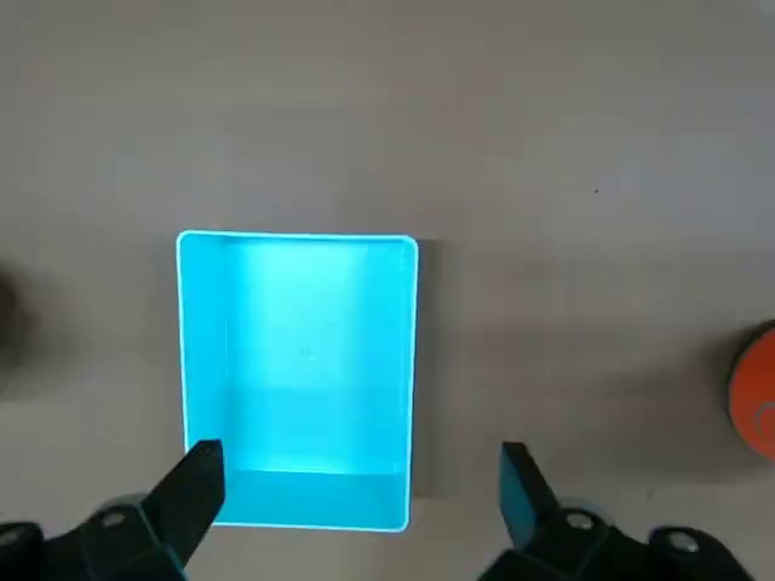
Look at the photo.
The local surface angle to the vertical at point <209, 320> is 5°.
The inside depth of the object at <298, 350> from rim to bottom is 9.8 cm.
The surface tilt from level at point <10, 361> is 0°.
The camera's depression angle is 82°.
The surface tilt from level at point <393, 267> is 2°.
